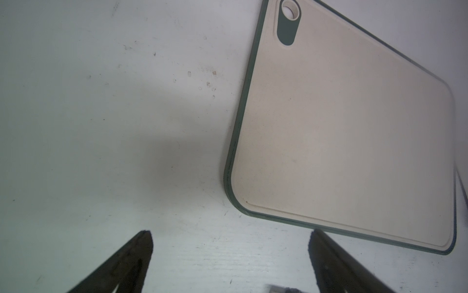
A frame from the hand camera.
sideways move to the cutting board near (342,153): 14.5 cm right
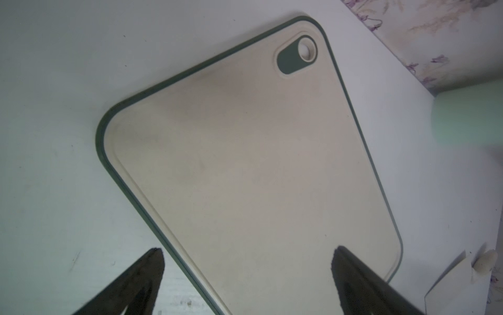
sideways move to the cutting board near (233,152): 1.8 cm left
